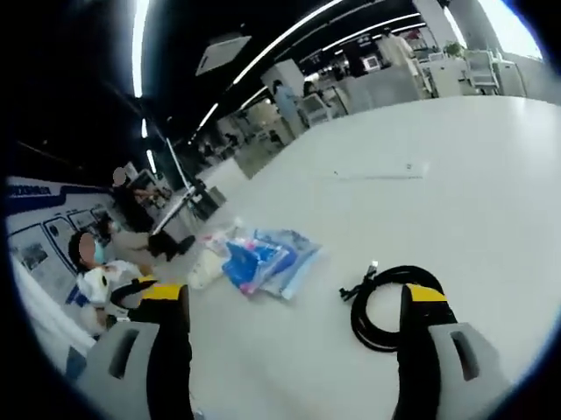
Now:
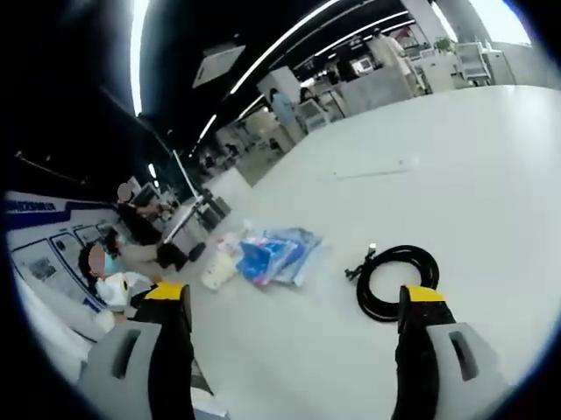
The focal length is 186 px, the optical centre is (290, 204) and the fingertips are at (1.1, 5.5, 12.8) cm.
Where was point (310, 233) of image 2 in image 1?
[305, 238]
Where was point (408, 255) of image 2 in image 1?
[409, 277]
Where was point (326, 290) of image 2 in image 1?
[318, 307]
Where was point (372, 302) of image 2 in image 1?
[368, 329]
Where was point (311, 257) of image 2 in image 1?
[304, 267]
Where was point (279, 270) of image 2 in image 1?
[267, 278]
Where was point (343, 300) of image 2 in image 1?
[336, 320]
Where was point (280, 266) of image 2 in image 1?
[269, 274]
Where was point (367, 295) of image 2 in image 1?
[363, 321]
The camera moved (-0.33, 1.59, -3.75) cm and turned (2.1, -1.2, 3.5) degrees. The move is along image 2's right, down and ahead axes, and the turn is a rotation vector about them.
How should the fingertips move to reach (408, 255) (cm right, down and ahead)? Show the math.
Same point in image 1: (409, 277)
Lens distortion: too large to triangulate
Depth by eye ≈ 20.6 cm
Right of the camera ≈ 15.8 cm
Down from the camera ≈ 6.9 cm
Offset = (right, down, depth) - fingertips = (15.8, 6.9, 20.6) - (1.1, 5.5, 12.8) = (14.7, 1.4, 7.8) cm
Between the fingers? no
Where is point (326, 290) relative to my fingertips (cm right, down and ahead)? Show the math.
Same point in image 1: (318, 307)
Lens distortion: too large to triangulate
Depth by eye ≈ 25.3 cm
Right of the camera ≈ 5.3 cm
Down from the camera ≈ 12.8 cm
Offset = (right, down, depth) - fingertips = (5.3, 12.8, 25.3) - (1.1, 5.5, 12.8) = (4.2, 7.3, 12.5) cm
Between the fingers? no
